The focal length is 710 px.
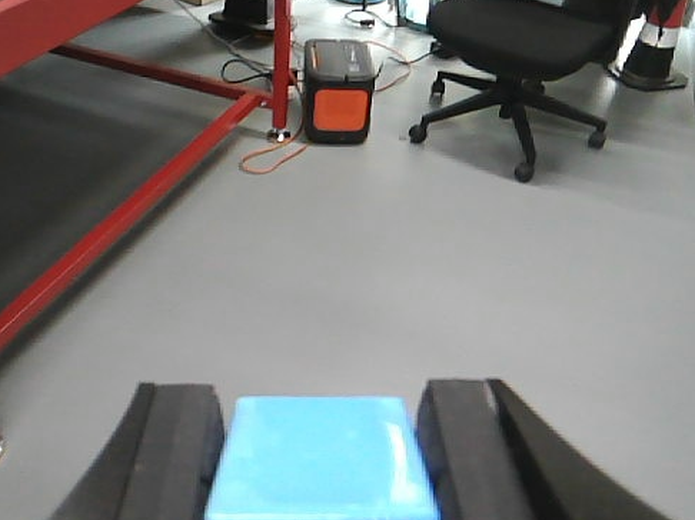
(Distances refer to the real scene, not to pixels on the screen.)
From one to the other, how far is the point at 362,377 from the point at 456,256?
48.3 centimetres

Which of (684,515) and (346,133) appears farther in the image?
(346,133)

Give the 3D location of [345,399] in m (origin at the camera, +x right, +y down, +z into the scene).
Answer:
(0.000, 0.021, 0.110)

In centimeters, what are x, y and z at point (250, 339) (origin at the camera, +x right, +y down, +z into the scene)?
(-21.3, 17.6, 156.7)

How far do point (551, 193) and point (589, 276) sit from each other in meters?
0.36

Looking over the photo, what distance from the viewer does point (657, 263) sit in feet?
6.10

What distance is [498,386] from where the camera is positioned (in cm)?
11.3

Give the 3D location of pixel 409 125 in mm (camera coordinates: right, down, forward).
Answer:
(204, -445, 2339)

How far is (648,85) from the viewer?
2.62m

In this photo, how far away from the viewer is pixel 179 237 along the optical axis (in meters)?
1.82

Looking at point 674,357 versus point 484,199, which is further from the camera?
point 484,199

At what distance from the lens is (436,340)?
1.60 m

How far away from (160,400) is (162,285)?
1.63 m

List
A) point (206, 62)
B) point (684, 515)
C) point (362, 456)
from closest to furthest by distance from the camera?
point (362, 456), point (684, 515), point (206, 62)

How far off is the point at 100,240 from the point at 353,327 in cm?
60.6

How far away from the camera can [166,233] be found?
1832mm

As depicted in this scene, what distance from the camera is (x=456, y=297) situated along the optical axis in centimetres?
171.5

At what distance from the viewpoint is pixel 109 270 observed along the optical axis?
5.620 feet

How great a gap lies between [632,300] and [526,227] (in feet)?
1.10

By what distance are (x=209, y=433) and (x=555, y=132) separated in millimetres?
2398

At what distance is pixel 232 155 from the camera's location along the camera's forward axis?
2.14 meters

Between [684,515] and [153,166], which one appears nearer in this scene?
[684,515]

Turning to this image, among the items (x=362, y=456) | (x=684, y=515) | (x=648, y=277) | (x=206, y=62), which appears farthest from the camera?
(x=206, y=62)
